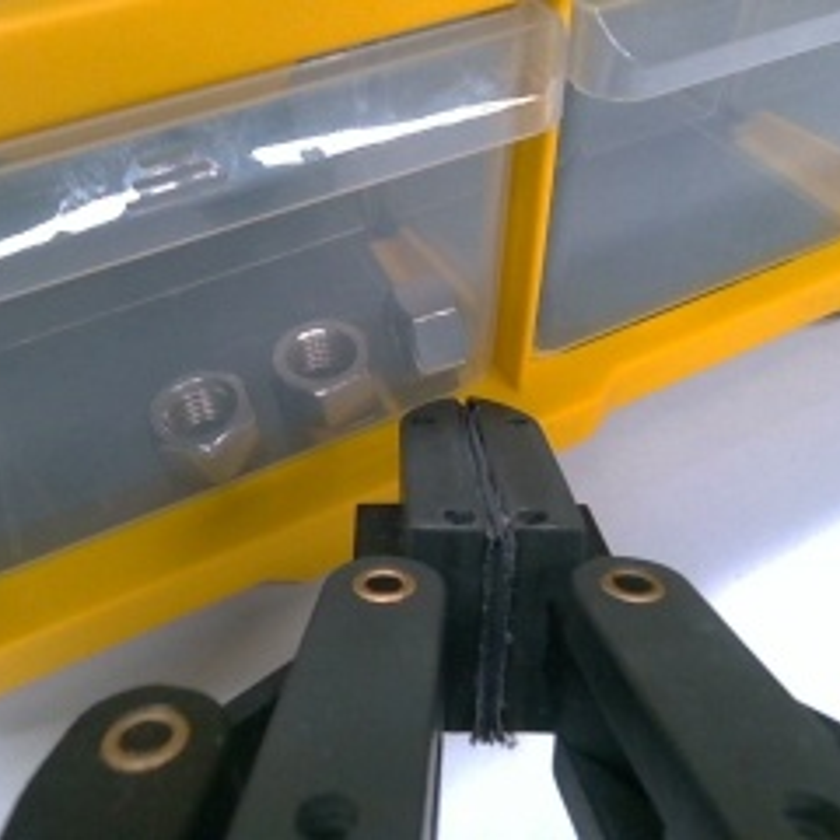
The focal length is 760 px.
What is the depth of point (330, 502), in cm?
15.2
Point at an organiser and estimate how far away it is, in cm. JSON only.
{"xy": [71, 316], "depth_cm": 11.1}
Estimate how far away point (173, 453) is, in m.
0.14
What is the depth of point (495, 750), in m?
0.14
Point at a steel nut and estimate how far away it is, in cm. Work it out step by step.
Position in the image: (208, 428)
Opposite edges: (163, 447), (250, 409)
Apparent span = √((250 - 163)² + (447 - 409)²) = 95 px
True span ≈ 1.7 cm
Depth = focal length × true span / apparent span = 760 × 1.7 / 95 = 13.6 cm
